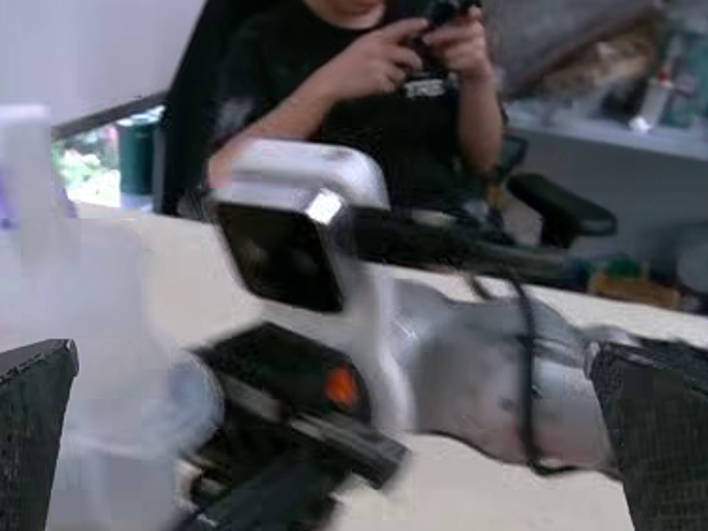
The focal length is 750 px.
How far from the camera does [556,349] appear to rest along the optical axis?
0.289 meters

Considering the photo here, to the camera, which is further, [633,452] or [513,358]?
[513,358]

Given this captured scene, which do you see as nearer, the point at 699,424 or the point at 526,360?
the point at 699,424

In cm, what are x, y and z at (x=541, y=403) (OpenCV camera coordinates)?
(6.9, 5.2, 28.4)

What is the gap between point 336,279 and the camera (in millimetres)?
223

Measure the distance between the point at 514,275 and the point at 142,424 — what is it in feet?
0.365

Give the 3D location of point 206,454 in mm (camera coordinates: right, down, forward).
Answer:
(-48, 62, 238)

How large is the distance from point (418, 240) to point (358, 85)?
0.813 metres

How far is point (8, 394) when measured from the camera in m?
0.076

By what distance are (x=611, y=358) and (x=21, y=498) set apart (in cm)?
7.4

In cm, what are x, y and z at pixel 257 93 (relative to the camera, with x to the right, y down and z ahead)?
(-14.1, -24.9, 108.2)

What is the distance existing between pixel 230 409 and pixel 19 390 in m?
0.151

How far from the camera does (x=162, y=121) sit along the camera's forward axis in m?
1.272

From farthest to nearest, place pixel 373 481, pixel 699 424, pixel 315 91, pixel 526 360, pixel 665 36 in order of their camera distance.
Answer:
1. pixel 665 36
2. pixel 315 91
3. pixel 526 360
4. pixel 373 481
5. pixel 699 424

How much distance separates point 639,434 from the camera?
92 mm

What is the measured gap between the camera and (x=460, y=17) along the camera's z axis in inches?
39.13

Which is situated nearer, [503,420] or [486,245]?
[486,245]

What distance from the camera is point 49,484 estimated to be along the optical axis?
0.087m

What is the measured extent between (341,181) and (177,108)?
3.551 feet

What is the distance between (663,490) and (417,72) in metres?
0.997

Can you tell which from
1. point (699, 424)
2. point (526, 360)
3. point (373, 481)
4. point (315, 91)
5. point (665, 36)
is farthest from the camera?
point (665, 36)

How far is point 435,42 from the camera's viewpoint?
1.020m

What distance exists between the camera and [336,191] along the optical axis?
0.704 feet
